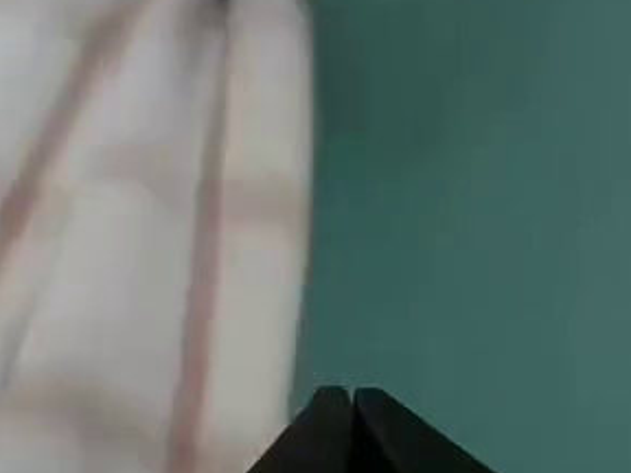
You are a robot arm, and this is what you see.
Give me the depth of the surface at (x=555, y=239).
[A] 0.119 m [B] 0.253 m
B
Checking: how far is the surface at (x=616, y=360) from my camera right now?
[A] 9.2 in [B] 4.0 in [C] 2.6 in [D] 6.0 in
A
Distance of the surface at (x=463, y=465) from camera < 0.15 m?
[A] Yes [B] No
A
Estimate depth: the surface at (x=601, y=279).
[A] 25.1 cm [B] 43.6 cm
A
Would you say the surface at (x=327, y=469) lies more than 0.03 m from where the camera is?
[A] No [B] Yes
B
